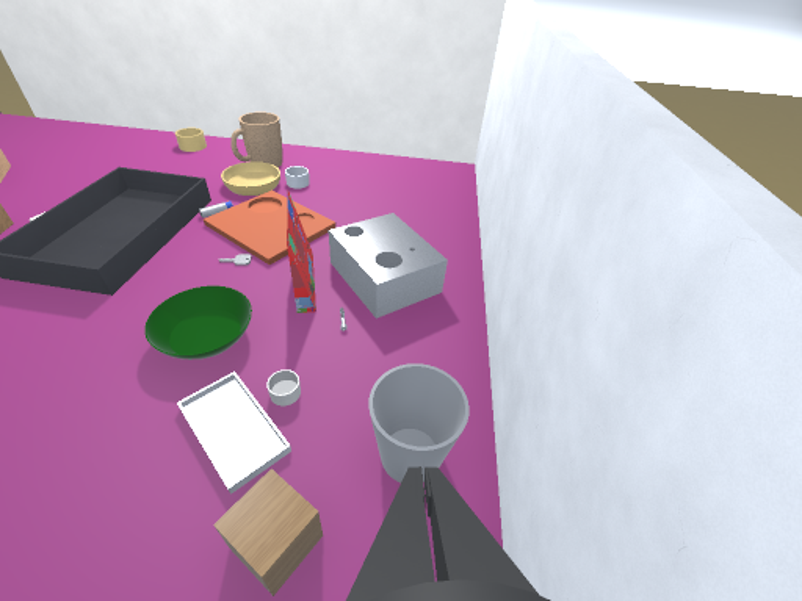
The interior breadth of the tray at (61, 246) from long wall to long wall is 14.2 centimetres.
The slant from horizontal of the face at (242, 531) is 0°.
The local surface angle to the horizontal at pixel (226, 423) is 0°.
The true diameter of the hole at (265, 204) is 5.3 centimetres.
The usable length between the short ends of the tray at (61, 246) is 24.2 centimetres.
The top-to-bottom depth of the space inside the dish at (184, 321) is 2.4 centimetres.
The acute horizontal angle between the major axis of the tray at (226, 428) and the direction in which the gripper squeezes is 47°.
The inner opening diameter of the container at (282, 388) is 2.9 centimetres.
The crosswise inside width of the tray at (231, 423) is 5.3 centimetres.
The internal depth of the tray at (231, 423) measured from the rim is 0.8 centimetres.
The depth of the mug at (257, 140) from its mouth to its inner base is 8.2 centimetres.
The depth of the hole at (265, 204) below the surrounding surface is 0.8 centimetres.
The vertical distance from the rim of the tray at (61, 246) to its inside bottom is 3.7 centimetres.
